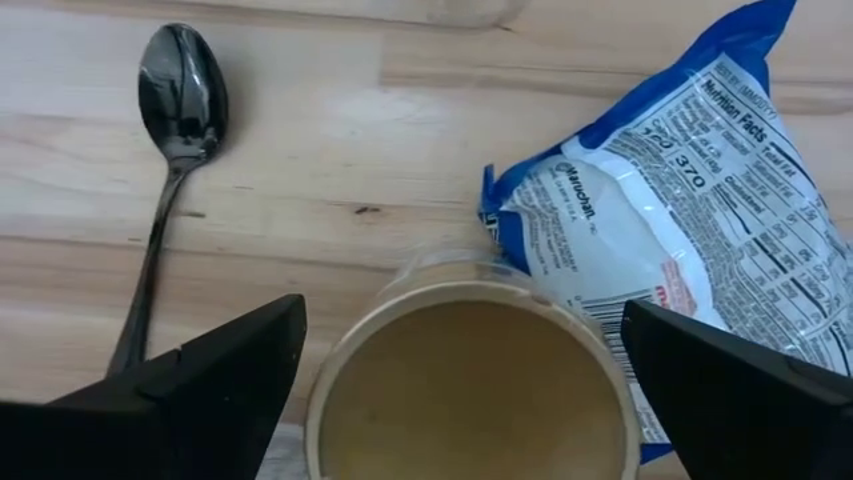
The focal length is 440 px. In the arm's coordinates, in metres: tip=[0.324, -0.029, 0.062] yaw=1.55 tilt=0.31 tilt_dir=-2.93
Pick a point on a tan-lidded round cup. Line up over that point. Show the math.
Tan-lidded round cup: at (472, 387)
Where the gripper would land: (467, 315)
Error right in the image ≈ 0.000 m
Error up in the image ≈ -0.005 m
Image right, in the arm's axes = (cos(yaw), sin(yaw)) = (cos(1.55), sin(1.55)) = (0.021, 1.000)
Image up, in the arm's axes = (-sin(yaw), cos(yaw)) = (-1.000, 0.021)
Move = error right × image right + error up × image up = 0.000 × (0.021, 1.000) + (-0.005) × (-1.000, 0.021) = (0.005, 0.000) m
Goal = tip + move = (0.324, -0.029) + (0.005, 0.000) = (0.329, -0.029) m
Length of the move = √(0.005² + 0.000²) = 0.005 m
Lined up already (within 0.02 m)? 0.005 < 0.02, so yes
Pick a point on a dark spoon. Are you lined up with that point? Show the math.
Dark spoon: at (181, 84)
Where the gripper would land: (467, 315)
Error right in the image ≈ -0.109 m
Error up in the image ≈ 0.075 m
Image right, in the arm's axes = (cos(yaw), sin(yaw)) = (cos(1.55), sin(1.55)) = (0.021, 1.000)
Image up, in the arm's axes = (-sin(yaw), cos(yaw)) = (-1.000, 0.021)
Move = error right × image right + error up × image up = -0.109 × (0.021, 1.000) + 0.075 × (-1.000, 0.021) = (-0.077, -0.107) m
Goal = tip + move = (0.324, -0.029) + (-0.077, -0.107) = (0.247, -0.136) m
Length of the move = √((-0.077)² + (-0.107)²) = 0.132 m
Lined up (within 0.02 m)? 0.132 ≥ 0.02, so no
